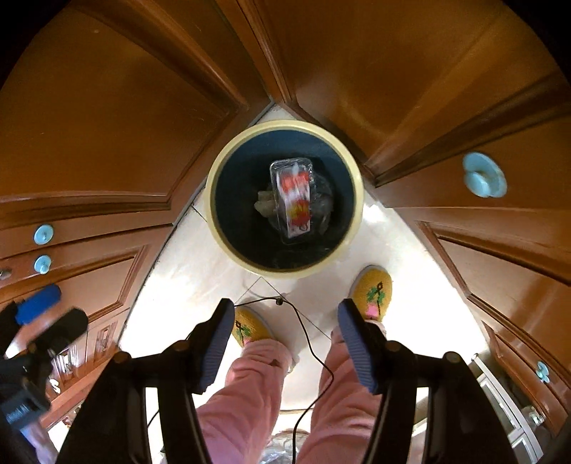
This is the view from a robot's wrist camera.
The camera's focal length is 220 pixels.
- Estimate the distance between the camera and the bin at x=352, y=171.
- around 30 cm
- Can you tell how far the carton at x=294, y=195 is from the camera?
- around 46 cm
- How far away does pixel x=248, y=373 sit from the point where this was shot?
- around 41 cm
- How far does the camera sit from pixel x=371, y=102?
- around 17 cm
- Distance of pixel x=309, y=321 from the lens?
- around 59 cm
- Find the distance between pixel x=381, y=285 and the camera.
- around 52 cm
- Compare the depth of pixel x=151, y=196 and pixel x=435, y=92. Which is farther?
- pixel x=151, y=196
- Where along the depth axis is pixel x=337, y=267, counting from the camera?
- around 56 cm
